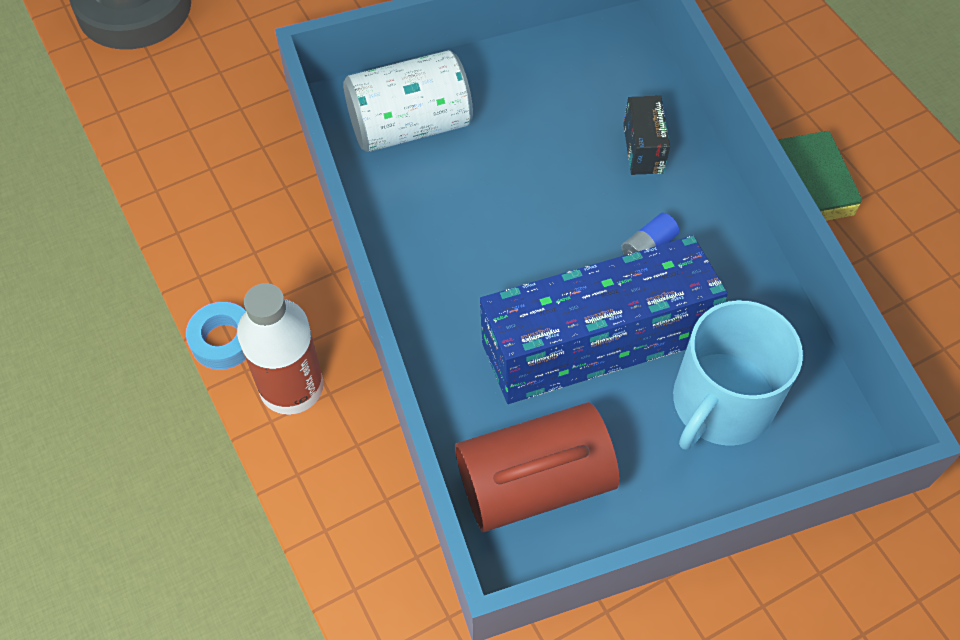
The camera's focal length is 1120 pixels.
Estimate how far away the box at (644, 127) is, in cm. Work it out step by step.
Real size ≈ 7.5 cm
Edge pixels: (640, 96), (652, 173)
Size in pixels = √((652 - 640)² + (173 - 96)²) = 78 px
Distance = focal length × real size / size in pixels = 1120 × 7.5 / 78 = 107.7 cm
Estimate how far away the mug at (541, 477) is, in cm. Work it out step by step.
Real size ≈ 7.1 cm
Edge pixels: (523, 422), (552, 509)
Size in pixels = √((552 - 523)² + (509 - 422)²) = 92 px
Distance = focal length × real size / size in pixels = 1120 × 7.1 / 92 = 86.4 cm
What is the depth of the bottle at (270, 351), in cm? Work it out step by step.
Real size ≈ 5.5 cm
Edge pixels: (246, 360), (311, 336)
Size in pixels = √((311 - 246)² + (360 - 336)²) = 69 px
Distance = focal length × real size / size in pixels = 1120 × 5.5 / 69 = 89.3 cm
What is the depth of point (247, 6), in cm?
120.0
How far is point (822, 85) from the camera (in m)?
1.148
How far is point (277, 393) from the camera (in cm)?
92.9
